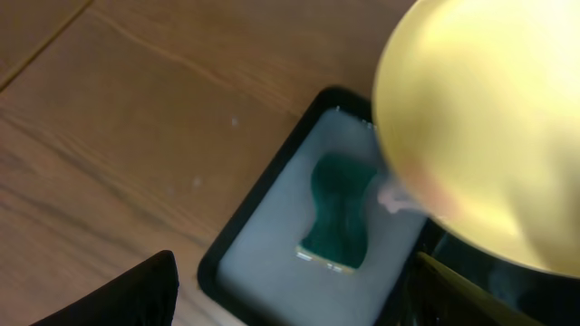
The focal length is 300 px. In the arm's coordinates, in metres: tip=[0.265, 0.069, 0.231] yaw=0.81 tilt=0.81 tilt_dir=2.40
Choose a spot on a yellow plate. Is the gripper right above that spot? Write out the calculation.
Yellow plate: pixel (459, 128)
Going straight down, the gripper lands at: (294, 270)
Gap right in the image ≈ 0.118 m
Gap up in the image ≈ 0.098 m
Image right, in the arm's axes = (cos(yaw), sin(yaw)) = (cos(0.81), sin(0.81)) = (0.689, 0.724)
Image up, in the arm's axes = (-sin(yaw), cos(yaw)) = (-0.724, 0.689)
Move = gap right × image right + gap up × image up = 0.118 × (0.689, 0.724) + 0.098 × (-0.724, 0.689) = (0.010, 0.153) m
New position = tip + move = (0.265, 0.069) + (0.010, 0.153) = (0.275, 0.222) m
Distance to move = √(0.010² + 0.153²) = 0.153 m
Lined up (within 0.02 m)? 0.153 ≥ 0.02, so no
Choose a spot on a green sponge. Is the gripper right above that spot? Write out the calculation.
Green sponge: pixel (333, 244)
Going straight down, the gripper lands at: (294, 270)
Gap right in the image ≈ 0.038 m
Gap up in the image ≈ 0.025 m
Image right, in the arm's axes = (cos(yaw), sin(yaw)) = (cos(0.81), sin(0.81)) = (0.689, 0.724)
Image up, in the arm's axes = (-sin(yaw), cos(yaw)) = (-0.724, 0.689)
Move = gap right × image right + gap up × image up = 0.038 × (0.689, 0.724) + 0.025 × (-0.724, 0.689) = (0.008, 0.045) m
New position = tip + move = (0.265, 0.069) + (0.008, 0.045) = (0.273, 0.114) m
Distance to move = √(0.008² + 0.045²) = 0.046 m
Lined up (within 0.02 m)? 0.046 ≥ 0.02, so no
